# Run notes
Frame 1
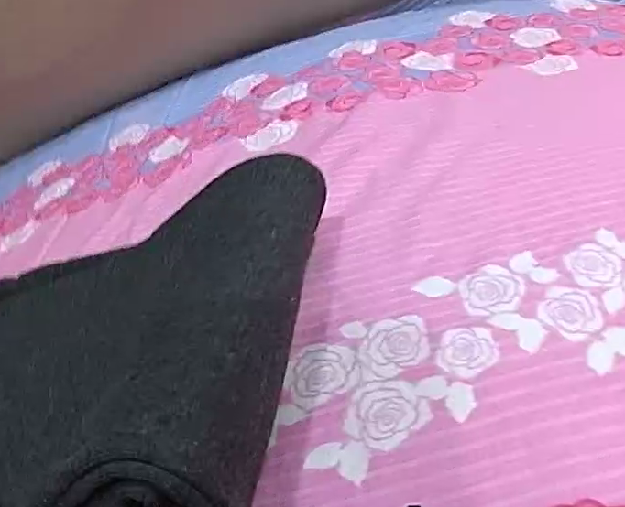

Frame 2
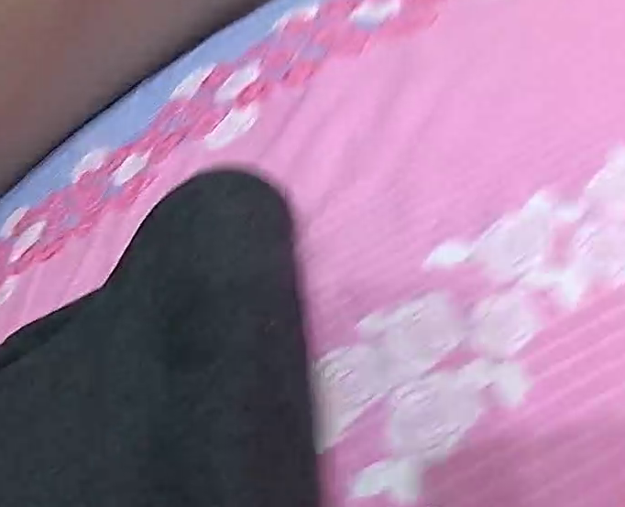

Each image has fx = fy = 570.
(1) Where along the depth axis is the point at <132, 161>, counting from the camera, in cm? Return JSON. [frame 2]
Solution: {"estimate_cm": 37.2}
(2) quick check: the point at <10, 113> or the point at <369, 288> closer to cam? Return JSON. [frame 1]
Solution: {"estimate": "point at <369, 288>"}
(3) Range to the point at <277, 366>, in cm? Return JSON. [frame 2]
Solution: {"estimate_cm": 15.3}
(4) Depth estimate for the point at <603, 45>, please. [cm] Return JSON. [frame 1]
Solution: {"estimate_cm": 34.7}
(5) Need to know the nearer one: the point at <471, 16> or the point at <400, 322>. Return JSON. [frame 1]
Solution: {"estimate": "point at <400, 322>"}
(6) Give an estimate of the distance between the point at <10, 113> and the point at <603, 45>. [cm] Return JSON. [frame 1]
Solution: {"estimate_cm": 51.1}
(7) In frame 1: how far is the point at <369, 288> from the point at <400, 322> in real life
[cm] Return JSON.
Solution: {"estimate_cm": 2.4}
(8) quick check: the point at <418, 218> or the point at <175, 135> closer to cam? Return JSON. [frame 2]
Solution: {"estimate": "point at <418, 218>"}
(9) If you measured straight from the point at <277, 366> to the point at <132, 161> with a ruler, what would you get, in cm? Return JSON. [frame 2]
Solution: {"estimate_cm": 26.4}
